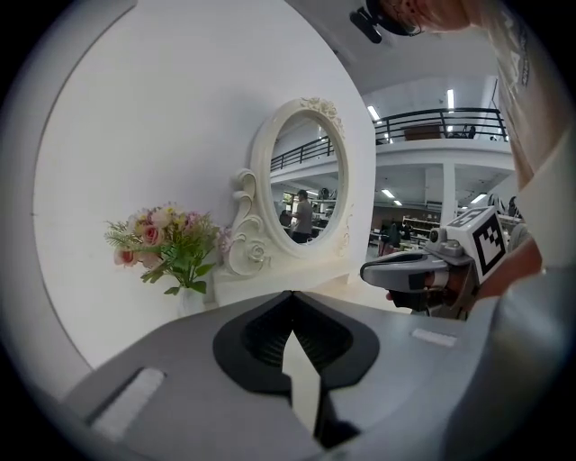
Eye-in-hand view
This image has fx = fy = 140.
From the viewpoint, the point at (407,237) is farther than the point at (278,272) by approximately 3186 mm.
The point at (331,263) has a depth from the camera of 658 mm.
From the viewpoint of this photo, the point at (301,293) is 99 mm away.
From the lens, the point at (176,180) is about 286 mm away.
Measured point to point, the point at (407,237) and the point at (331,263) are 4747 mm apart.
